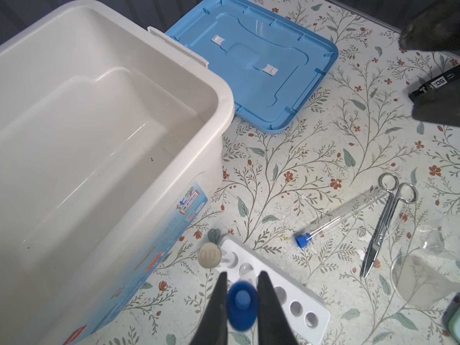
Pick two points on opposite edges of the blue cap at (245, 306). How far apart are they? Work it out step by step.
Actual size ≈ 1.2 cm
Edges: (226, 306), (257, 306)
Size in the image = 257 − 226 = 31 px
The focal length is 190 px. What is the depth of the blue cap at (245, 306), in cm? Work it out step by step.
Distance = focal length × actual size / size in the image = 190 × 1.2 / 31 = 7.4 cm
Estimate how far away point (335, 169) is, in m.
0.32
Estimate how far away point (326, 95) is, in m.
0.37
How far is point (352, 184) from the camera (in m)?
0.31
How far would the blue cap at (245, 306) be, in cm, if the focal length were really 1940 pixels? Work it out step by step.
Distance = focal length × actual size / size in the image = 1940 × 1.2 / 31 = 75.1 cm
